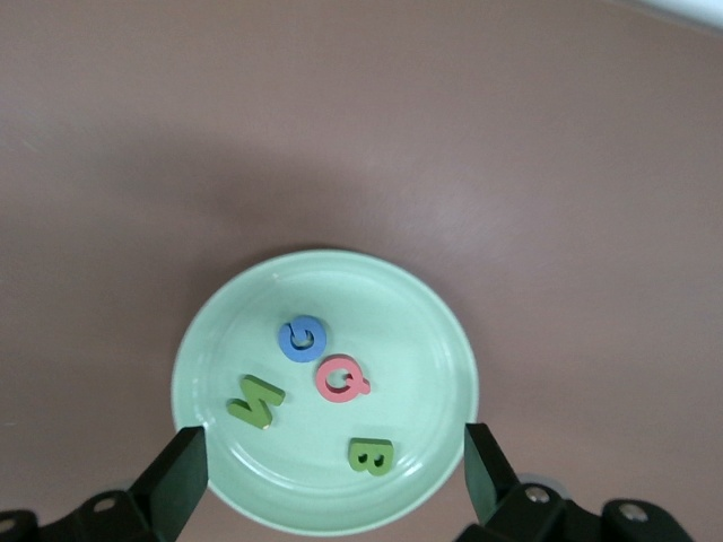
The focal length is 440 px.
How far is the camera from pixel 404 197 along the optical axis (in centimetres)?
29.2

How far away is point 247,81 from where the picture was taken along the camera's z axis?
0.904ft

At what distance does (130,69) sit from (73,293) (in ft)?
0.493

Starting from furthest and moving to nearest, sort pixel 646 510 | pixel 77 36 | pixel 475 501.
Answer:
pixel 77 36 → pixel 475 501 → pixel 646 510

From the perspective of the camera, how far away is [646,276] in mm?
308

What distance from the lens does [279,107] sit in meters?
0.279

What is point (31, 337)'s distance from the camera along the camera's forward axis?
29.3cm

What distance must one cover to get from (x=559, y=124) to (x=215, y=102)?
0.226 meters

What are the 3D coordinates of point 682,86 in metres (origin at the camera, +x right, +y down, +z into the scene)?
(0.213, -0.125, 0.290)

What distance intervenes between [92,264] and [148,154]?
83 millimetres

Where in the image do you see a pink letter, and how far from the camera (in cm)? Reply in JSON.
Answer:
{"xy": [341, 378], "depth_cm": 30.4}

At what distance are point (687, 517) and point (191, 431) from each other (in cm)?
39.4

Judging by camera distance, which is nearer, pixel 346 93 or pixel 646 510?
pixel 646 510

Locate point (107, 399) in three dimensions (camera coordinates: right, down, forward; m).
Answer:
(-0.179, 0.088, 0.303)

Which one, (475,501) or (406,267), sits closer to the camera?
(475,501)

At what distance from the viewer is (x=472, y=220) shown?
0.296 m

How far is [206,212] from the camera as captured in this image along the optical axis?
0.287 m

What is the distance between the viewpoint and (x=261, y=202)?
11.32 inches
